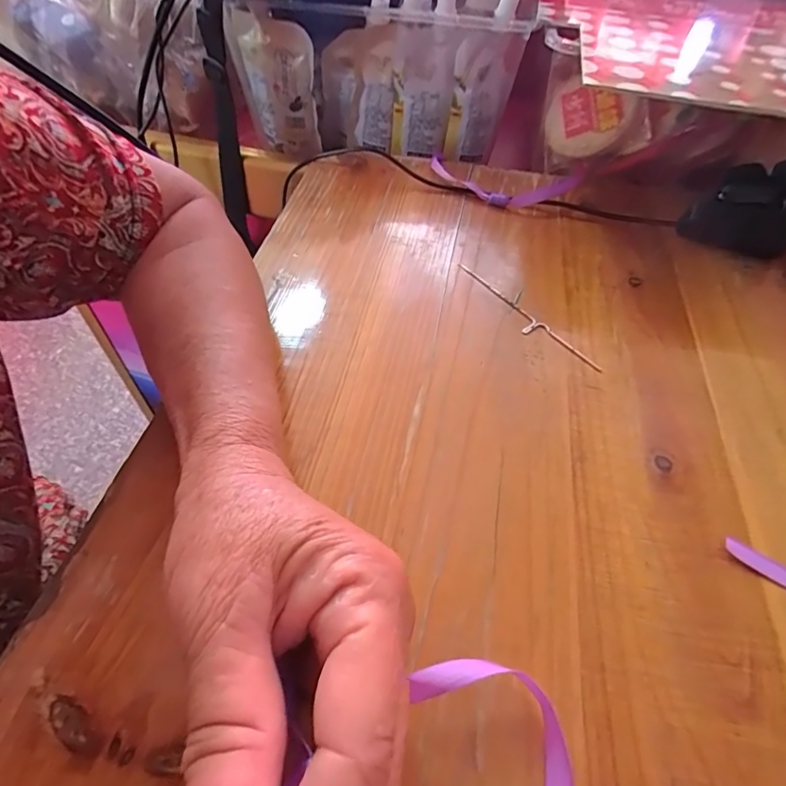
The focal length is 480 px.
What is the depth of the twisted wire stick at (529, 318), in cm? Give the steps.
Endpoints: (459, 264), (601, 373)
Real size: about 11.6 cm
Size in pixels = sqrt((601 - 459)^2 + (373 - 264)^2) = 179 px
Depth = focal length * real size / size in pixels = 480 * 11.6 / 179 = 31.1 cm
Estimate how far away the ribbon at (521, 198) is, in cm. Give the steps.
Endpoints: (431, 166), (577, 186)
Real size: about 12.3 cm
Size in pixels = sqrt((577 - 431)^2 + (186 - 166)^2) = 147 px
Depth = focal length * real size / size in pixels = 480 * 12.3 / 147 = 40.2 cm
